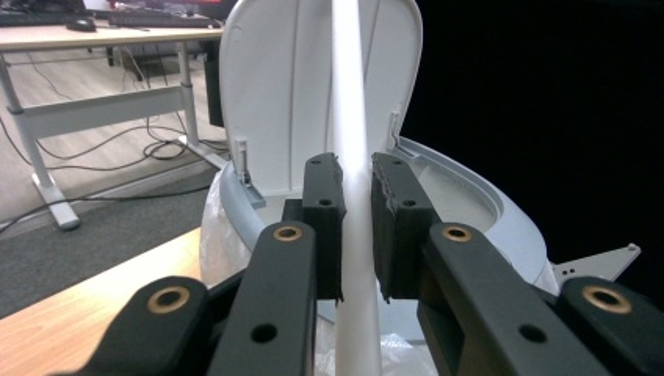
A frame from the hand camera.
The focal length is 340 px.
In this picture, how far from the camera is the white rod at (350, 118) (mm)? 126 mm.
Which of the bin at (472, 195) and the point at (97, 144) is the camera farther from? The point at (97, 144).
Give the depth of the point at (184, 63) relative to the camera. (in mm) 1805 mm.
Compare the depth of the point at (138, 101) and the point at (329, 82). Which is farther? The point at (138, 101).
Which one's nearer, the point at (417, 165) or the point at (404, 331)? The point at (404, 331).
